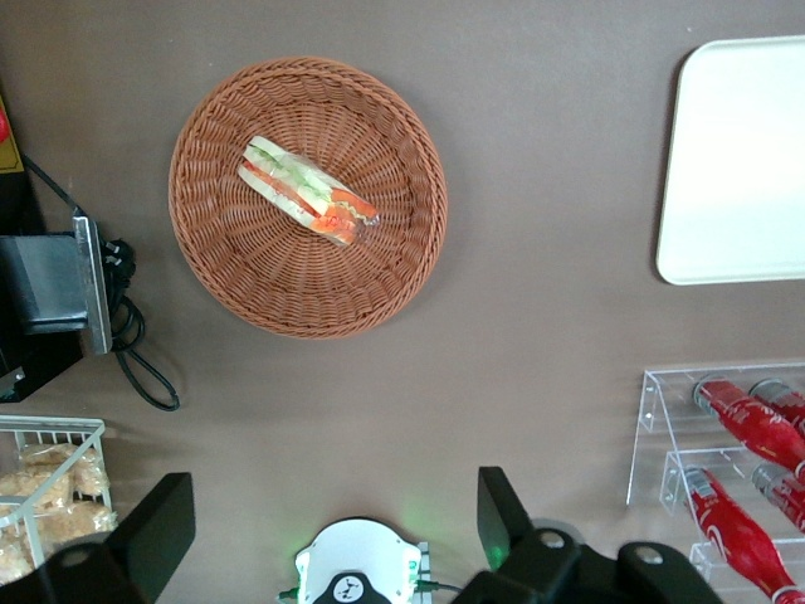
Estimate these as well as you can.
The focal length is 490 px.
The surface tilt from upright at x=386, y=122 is 34°.
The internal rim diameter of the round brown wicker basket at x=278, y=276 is 0.275 m.
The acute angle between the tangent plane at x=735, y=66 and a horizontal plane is 1°.
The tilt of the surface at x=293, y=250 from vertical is 87°.
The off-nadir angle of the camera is 19°.
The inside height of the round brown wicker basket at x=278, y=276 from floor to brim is 0.048 m.
